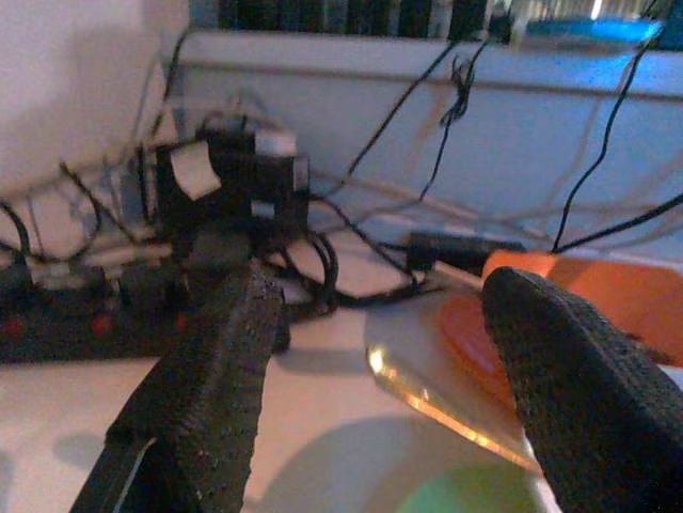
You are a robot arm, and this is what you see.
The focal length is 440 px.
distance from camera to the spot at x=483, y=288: 10.4 cm.
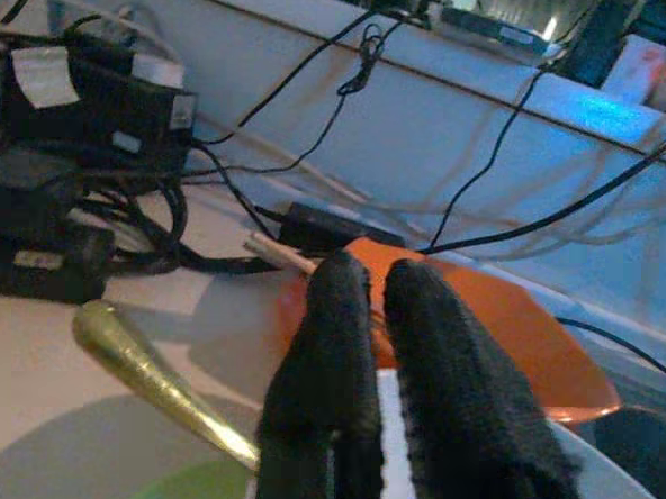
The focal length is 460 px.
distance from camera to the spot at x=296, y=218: 46.2 cm.
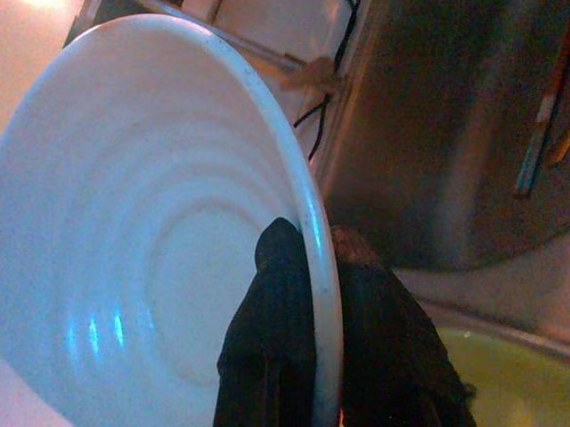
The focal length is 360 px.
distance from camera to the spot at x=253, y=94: 7.2 cm.
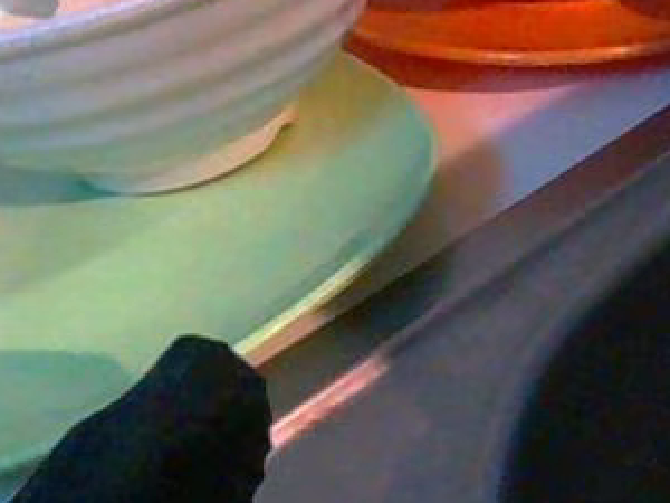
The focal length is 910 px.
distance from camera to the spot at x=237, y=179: 25.4 cm.
